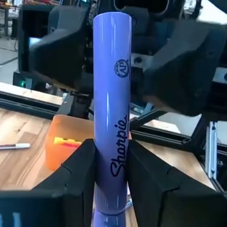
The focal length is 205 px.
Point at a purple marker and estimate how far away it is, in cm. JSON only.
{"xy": [112, 107], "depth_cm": 8.9}
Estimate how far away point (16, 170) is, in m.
0.396
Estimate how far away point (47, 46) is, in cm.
9.7
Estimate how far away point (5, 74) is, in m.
3.254
